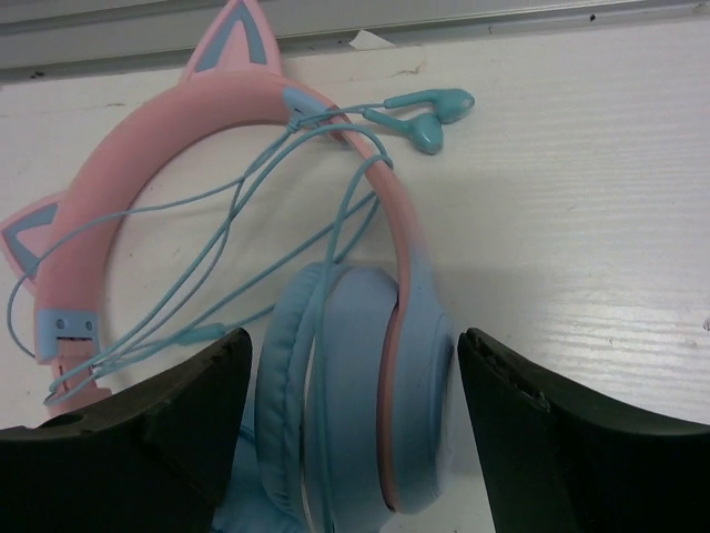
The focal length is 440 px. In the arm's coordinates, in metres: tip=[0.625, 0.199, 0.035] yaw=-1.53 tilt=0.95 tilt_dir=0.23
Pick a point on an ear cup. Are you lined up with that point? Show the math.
Ear cup: at (292, 328)
Going straight down, the gripper lands at: (348, 340)
Error right in the picture: about -0.011 m
Error up in the picture: about 0.004 m
Picture right, in the arm's axes = (cos(yaw), sin(yaw)) = (cos(-1.53), sin(-1.53)) = (0.041, -0.999)
Picture up, in the arm's axes = (-sin(yaw), cos(yaw)) = (0.999, 0.041)
Move = error right * picture right + error up * picture up = -0.011 * (0.041, -0.999) + 0.004 * (0.999, 0.041) = (0.004, 0.011) m
Goal = tip + move = (0.625, 0.199) + (0.004, 0.011) = (0.629, 0.210) m
Distance to move = sqrt(0.004^2 + 0.011^2) = 0.012 m
Lined up (within 0.02 m)? 0.012 < 0.02, so yes
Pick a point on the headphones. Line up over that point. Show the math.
Headphones: at (344, 446)
Going straight down, the gripper lands at: (348, 340)
Error right in the picture: about 0.006 m
Error up in the picture: about -0.027 m
Picture right, in the arm's axes = (cos(yaw), sin(yaw)) = (cos(-1.53), sin(-1.53)) = (0.041, -0.999)
Picture up, in the arm's axes = (-sin(yaw), cos(yaw)) = (0.999, 0.041)
Move = error right * picture right + error up * picture up = 0.006 * (0.041, -0.999) + (-0.027) * (0.999, 0.041) = (-0.027, -0.007) m
Goal = tip + move = (0.625, 0.199) + (-0.027, -0.007) = (0.598, 0.192) m
Distance to move = sqrt((-0.027)^2 + (-0.007)^2) = 0.028 m
Lined up before the move (within 0.02 m)? 0.028 >= 0.02, so no
